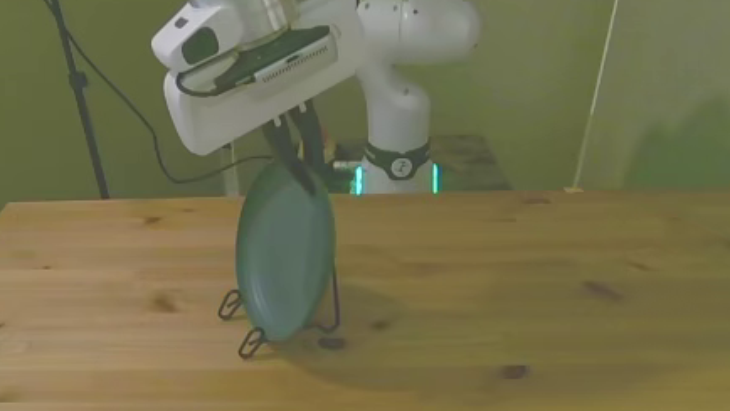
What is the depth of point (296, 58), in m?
0.593
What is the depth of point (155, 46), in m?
0.561
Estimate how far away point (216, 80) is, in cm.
57.1
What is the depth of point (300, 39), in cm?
58.9
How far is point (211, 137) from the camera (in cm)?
58.8
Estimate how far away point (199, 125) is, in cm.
57.9
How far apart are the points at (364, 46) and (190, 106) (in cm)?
17.5
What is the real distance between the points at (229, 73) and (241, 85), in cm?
1.5
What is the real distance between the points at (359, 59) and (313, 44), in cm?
5.0
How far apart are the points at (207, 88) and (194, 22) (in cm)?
5.7
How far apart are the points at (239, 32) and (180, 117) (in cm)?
8.7
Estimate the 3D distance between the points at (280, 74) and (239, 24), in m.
0.071
